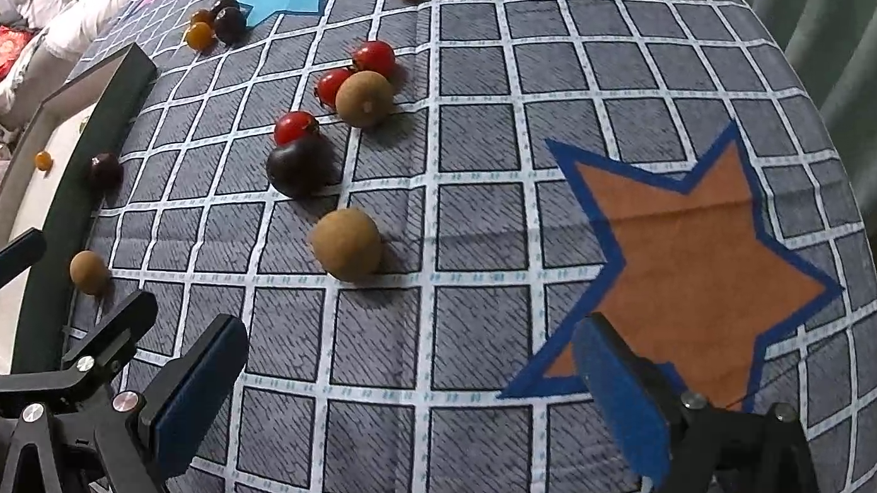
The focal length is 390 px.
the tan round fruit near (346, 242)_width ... 2.5cm
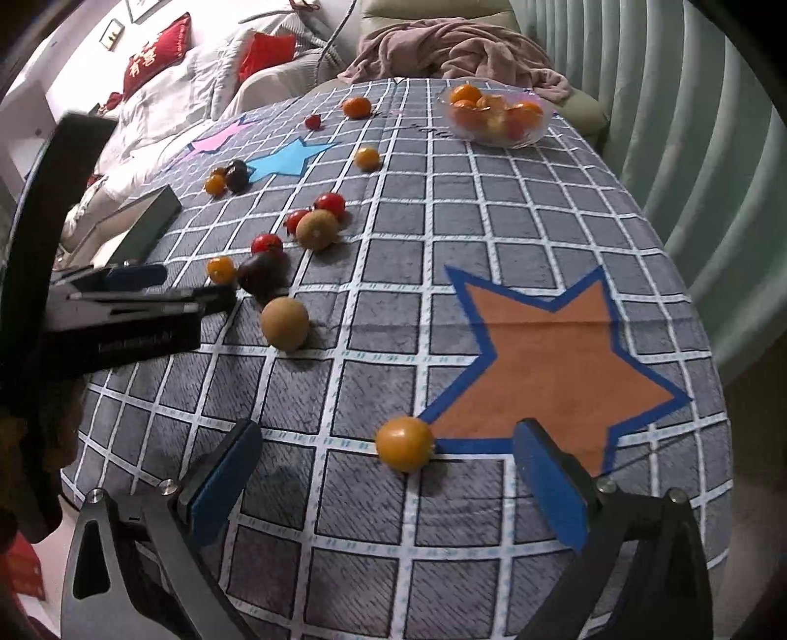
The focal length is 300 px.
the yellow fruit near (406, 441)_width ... 2.2cm
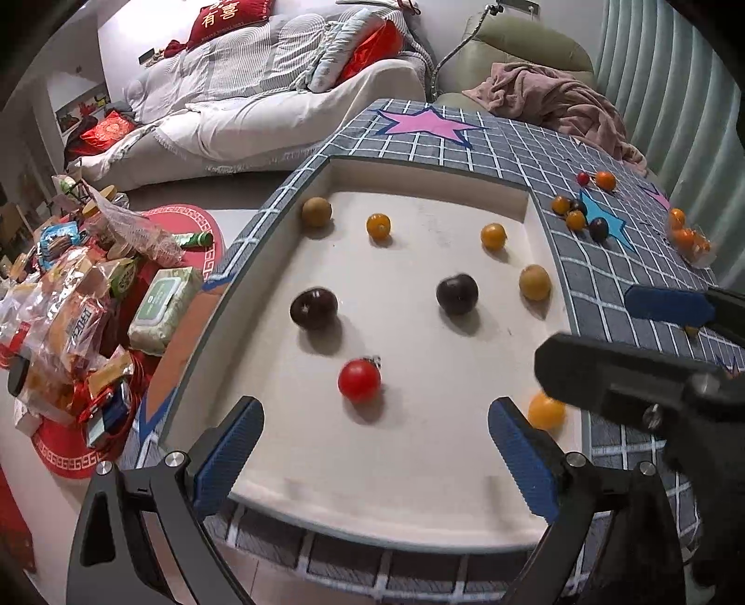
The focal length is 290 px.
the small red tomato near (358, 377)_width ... 2.1cm
